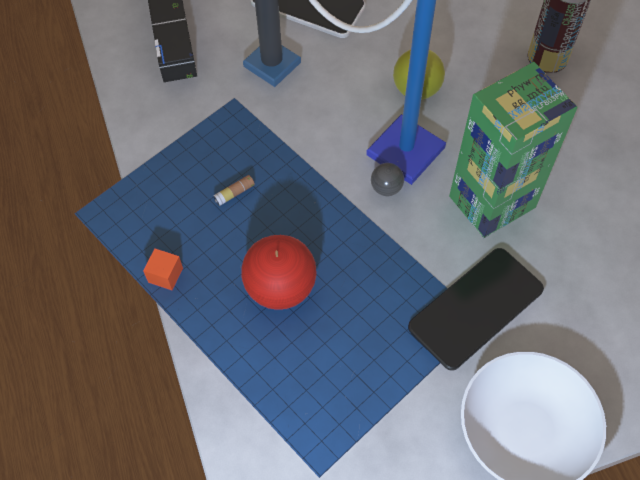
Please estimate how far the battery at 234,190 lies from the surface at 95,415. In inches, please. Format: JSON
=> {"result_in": 40.1}
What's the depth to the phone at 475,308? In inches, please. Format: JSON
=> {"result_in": 37.1}
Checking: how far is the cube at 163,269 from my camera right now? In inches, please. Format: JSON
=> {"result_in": 37.2}
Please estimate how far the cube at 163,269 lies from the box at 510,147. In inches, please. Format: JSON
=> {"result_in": 15.6}
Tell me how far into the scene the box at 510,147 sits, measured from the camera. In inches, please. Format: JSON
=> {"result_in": 32.9}
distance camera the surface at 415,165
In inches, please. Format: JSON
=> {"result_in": 40.3}
